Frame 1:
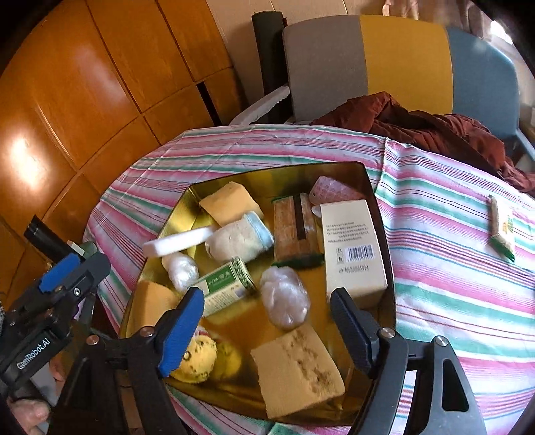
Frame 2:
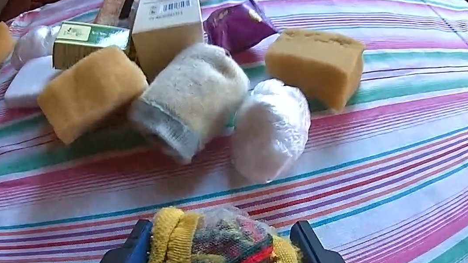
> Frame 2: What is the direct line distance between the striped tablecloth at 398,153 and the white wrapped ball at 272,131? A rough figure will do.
roughly 97 millimeters
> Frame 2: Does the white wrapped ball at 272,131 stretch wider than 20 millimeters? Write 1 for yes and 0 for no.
1
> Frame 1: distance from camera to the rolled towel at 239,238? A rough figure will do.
Roughly 225 millimeters.
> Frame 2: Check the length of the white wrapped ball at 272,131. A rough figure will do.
Roughly 62 millimeters at its longest.
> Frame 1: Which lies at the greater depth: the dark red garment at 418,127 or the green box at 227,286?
The dark red garment is further away.
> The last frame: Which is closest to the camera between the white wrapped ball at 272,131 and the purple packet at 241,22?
The white wrapped ball, it seems.
